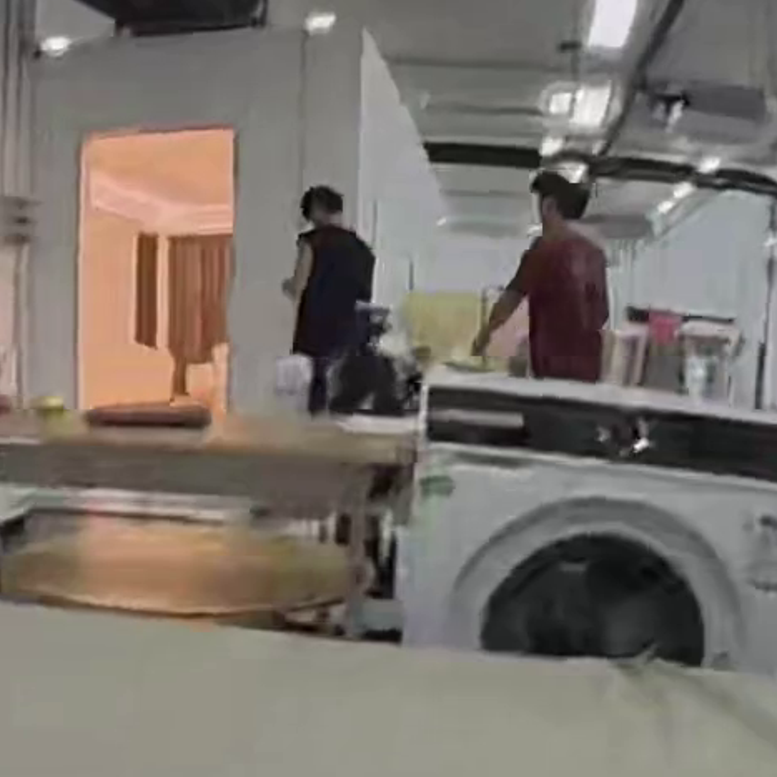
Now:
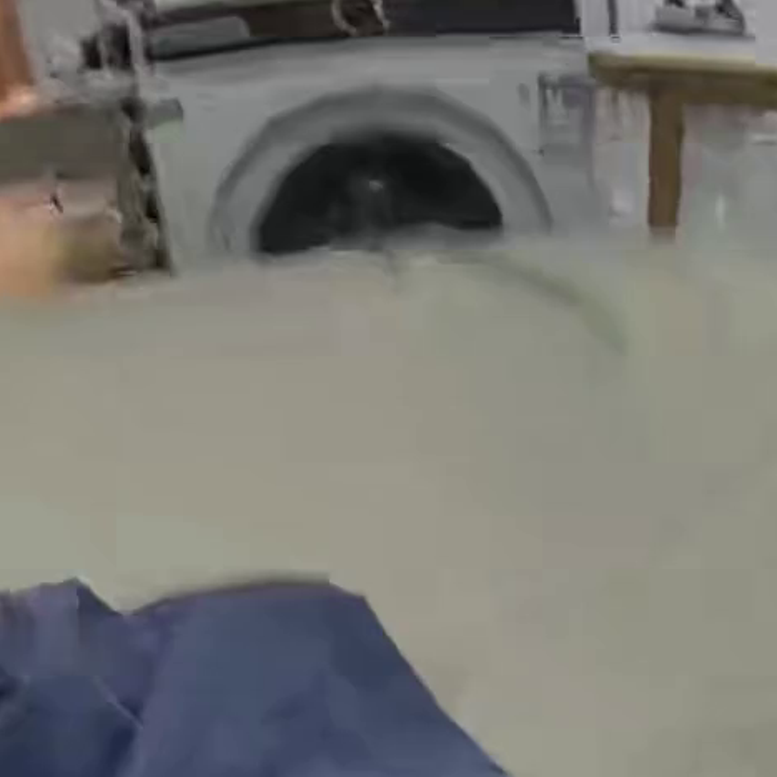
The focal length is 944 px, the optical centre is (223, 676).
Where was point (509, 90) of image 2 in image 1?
[734, 520]
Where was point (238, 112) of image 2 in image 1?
[500, 497]
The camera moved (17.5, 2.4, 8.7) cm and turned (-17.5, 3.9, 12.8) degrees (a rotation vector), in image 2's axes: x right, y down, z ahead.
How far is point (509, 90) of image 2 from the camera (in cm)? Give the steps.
Same point in image 1: (734, 520)
Lens distortion: too large to triangulate
Estimated depth ≈ 101.7 cm
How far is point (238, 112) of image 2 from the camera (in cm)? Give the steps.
Same point in image 1: (500, 497)
Lens distortion: too large to triangulate
Estimated depth ≈ 107.9 cm
